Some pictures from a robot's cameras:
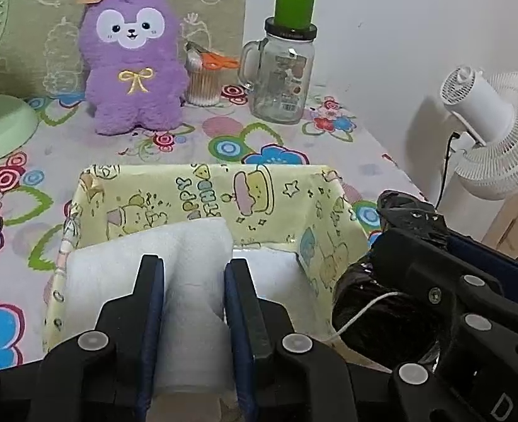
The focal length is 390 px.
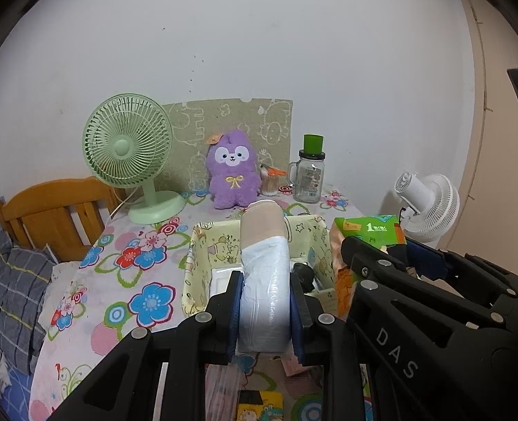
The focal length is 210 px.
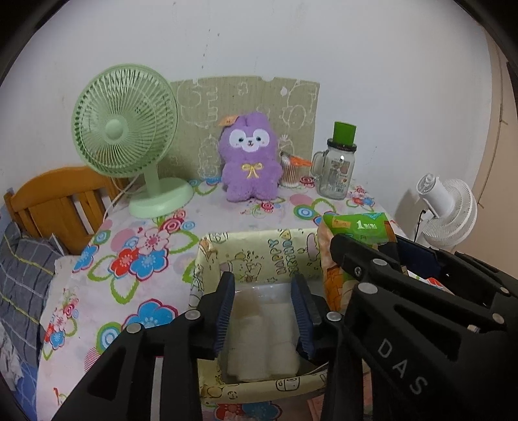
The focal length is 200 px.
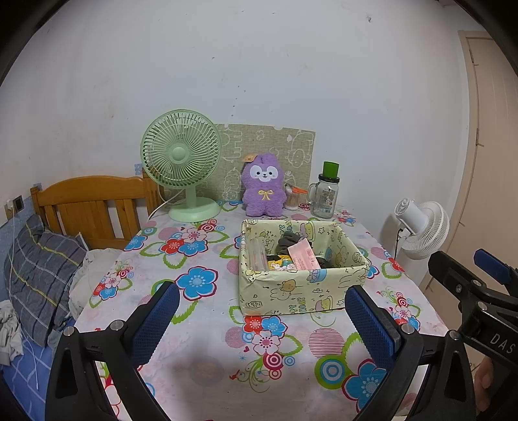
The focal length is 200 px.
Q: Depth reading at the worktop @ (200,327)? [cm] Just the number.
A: 26.8
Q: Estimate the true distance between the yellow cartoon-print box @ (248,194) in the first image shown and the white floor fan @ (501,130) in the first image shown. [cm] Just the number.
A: 63.9
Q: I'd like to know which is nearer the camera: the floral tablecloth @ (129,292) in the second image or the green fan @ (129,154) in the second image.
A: floral tablecloth
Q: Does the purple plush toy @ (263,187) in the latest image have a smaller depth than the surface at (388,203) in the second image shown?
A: yes
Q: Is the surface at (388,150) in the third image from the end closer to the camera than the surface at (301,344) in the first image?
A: no
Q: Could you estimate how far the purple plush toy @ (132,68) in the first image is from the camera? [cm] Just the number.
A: 44.0
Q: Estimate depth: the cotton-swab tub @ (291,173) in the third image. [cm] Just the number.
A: 48.2
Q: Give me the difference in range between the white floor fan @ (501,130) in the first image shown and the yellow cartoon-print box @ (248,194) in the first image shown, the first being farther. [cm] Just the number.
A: 36.4
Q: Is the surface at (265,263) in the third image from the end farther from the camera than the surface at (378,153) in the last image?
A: no
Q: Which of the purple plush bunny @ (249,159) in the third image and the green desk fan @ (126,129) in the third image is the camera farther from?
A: purple plush bunny
